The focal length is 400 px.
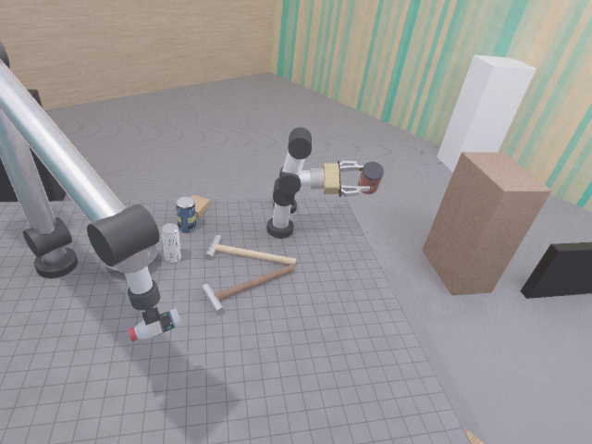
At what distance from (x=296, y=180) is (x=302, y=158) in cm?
8.1

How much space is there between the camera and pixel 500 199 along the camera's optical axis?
1979 mm

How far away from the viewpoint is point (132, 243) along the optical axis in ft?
2.402

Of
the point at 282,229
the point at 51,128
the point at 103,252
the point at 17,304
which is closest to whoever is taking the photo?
the point at 103,252

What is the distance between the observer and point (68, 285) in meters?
1.206

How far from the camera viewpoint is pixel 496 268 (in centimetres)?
232.0

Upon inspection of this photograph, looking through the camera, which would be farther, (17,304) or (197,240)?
(197,240)

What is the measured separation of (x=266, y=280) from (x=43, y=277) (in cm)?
68.7

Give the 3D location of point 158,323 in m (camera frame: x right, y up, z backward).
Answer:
(-0.306, -0.225, -0.880)

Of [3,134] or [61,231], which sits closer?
[3,134]

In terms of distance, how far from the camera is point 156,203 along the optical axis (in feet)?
5.202

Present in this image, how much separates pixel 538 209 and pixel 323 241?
130.9 centimetres

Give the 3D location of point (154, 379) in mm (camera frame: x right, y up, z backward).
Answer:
(-358, -397, -996)

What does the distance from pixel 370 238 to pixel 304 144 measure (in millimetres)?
1621

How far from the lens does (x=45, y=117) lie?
2.749 feet

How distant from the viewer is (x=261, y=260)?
1.391 meters

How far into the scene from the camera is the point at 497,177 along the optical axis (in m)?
2.061
